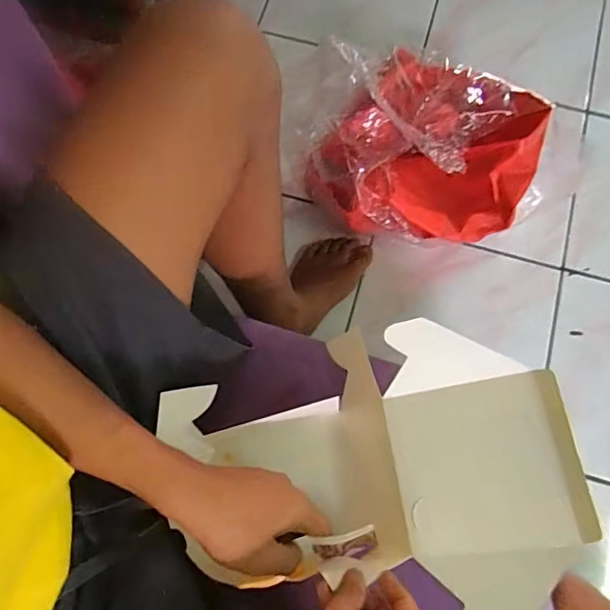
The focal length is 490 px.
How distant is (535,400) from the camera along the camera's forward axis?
0.365 meters

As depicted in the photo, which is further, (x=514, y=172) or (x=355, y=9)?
(x=355, y=9)

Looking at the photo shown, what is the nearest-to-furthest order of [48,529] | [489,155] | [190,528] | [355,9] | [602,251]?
[48,529] < [190,528] < [489,155] < [602,251] < [355,9]

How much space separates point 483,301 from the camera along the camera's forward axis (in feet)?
2.527

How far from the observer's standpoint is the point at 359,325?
2.635 ft

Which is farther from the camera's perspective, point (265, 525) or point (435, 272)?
point (435, 272)

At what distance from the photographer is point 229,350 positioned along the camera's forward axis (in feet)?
1.466

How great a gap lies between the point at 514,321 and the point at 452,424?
0.424 m

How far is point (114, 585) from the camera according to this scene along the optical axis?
35.5 cm

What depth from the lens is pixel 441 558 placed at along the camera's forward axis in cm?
36.8

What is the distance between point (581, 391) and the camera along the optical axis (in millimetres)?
724

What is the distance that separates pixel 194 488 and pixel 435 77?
668mm

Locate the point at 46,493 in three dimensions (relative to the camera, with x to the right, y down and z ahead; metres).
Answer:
(-0.152, 0.110, 0.290)

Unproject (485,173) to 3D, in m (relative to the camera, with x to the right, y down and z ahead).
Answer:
(0.253, -0.184, 0.693)

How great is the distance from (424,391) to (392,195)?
1.036ft

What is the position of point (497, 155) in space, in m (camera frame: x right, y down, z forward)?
(0.260, -0.201, 0.667)

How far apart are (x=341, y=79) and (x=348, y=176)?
0.148 meters

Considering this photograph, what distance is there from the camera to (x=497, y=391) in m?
0.378

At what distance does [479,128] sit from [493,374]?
449 millimetres

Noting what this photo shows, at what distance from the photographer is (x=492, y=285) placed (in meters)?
0.771

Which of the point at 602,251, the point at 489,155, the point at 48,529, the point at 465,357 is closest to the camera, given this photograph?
the point at 48,529

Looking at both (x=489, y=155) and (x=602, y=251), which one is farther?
(x=602, y=251)

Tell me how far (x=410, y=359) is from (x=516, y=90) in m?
0.514
